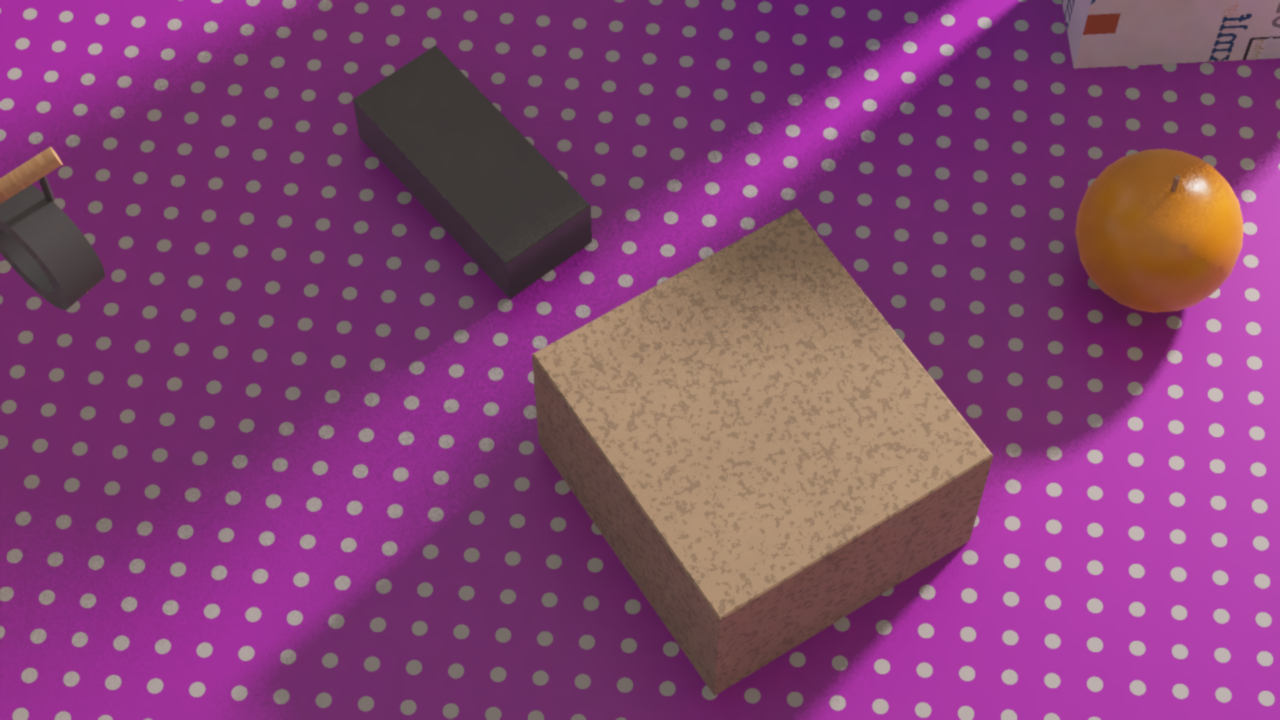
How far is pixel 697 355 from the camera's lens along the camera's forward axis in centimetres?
103.9

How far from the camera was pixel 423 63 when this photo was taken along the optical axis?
3.855ft

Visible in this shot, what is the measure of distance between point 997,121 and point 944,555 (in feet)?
0.772

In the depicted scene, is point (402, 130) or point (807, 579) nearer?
point (807, 579)

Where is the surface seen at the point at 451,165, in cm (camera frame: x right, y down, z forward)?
(-8.8, -9.1, 114.7)

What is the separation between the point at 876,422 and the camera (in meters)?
1.023

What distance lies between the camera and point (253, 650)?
3.497 ft

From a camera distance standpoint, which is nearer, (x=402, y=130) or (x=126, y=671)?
(x=126, y=671)

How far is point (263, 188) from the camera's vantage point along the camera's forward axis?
46.47 inches

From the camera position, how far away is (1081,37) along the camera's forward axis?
1.191m

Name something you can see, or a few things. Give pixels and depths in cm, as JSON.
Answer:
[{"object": "box", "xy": [758, 448], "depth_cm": 101.7}]

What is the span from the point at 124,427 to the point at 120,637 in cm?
10.3

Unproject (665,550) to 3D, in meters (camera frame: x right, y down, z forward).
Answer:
(0.010, 0.078, 1.003)

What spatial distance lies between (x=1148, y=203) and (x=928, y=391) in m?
0.149

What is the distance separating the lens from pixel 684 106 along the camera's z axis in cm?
120.3

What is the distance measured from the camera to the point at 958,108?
1202 mm

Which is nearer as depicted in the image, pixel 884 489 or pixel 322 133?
pixel 884 489

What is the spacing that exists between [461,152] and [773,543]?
26.8cm
